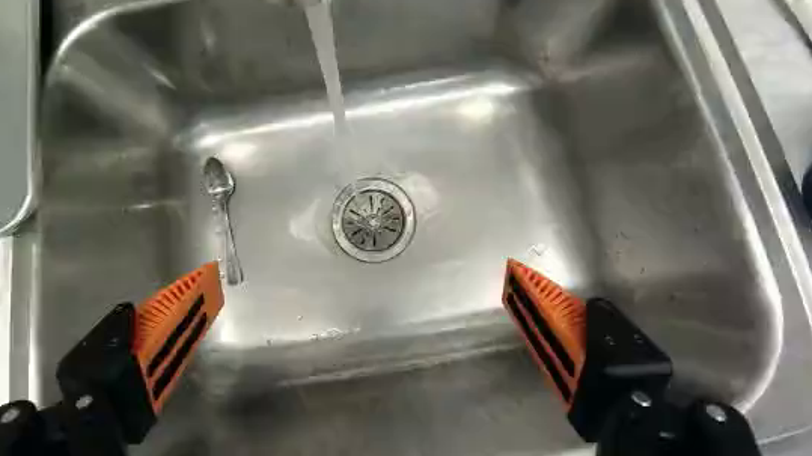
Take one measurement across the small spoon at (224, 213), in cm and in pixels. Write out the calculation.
Actual span ≈ 17.3 cm
Opposite edges: (213, 156), (239, 283)
Apparent span = sqrt((239 - 213)^2 + (283 - 156)^2) = 130 px
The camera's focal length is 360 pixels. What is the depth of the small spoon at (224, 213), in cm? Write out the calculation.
Depth = focal length * actual span / apparent span = 360 * 17.3 / 130 = 47.9 cm
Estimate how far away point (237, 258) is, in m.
0.482
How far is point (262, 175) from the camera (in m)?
0.498
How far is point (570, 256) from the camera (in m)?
0.446
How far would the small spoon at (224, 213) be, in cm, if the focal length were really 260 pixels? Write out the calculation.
Depth = focal length * actual span / apparent span = 260 * 17.3 / 130 = 34.6 cm
